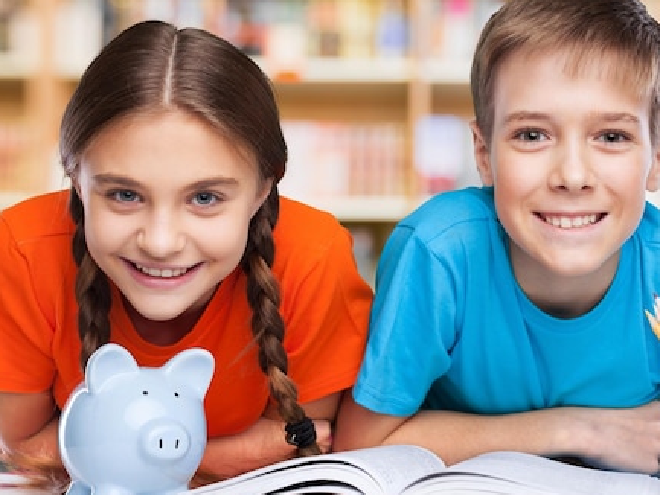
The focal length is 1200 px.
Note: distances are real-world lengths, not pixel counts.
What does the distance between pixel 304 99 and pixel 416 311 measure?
2.06 meters

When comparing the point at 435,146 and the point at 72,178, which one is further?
the point at 435,146

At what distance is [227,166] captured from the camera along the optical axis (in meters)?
1.07

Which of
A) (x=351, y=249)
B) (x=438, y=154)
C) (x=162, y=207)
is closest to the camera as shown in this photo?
(x=162, y=207)

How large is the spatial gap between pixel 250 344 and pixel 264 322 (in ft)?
0.15

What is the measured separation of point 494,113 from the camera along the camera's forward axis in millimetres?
1209

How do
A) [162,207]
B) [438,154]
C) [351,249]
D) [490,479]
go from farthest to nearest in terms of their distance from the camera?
1. [438,154]
2. [351,249]
3. [162,207]
4. [490,479]

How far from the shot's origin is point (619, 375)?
124 cm

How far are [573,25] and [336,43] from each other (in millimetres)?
1900

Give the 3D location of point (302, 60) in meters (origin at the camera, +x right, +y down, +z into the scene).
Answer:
(-0.07, -0.47, 3.00)

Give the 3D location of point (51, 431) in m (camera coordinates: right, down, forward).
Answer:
(-0.28, 0.18, 1.22)

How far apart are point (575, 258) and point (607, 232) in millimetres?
40

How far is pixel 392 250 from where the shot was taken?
1.28 m

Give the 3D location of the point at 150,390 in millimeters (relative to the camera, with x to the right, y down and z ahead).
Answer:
(-140, 111, 942)

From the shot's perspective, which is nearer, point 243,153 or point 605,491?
point 605,491

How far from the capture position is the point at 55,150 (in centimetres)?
296

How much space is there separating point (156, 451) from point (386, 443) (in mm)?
305

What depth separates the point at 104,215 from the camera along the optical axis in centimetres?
106

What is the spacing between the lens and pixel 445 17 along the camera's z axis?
9.87 feet

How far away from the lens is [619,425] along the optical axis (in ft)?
3.77

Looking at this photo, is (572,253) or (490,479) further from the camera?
(572,253)

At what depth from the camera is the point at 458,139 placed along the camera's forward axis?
2988 millimetres

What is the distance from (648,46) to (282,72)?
1.87 metres
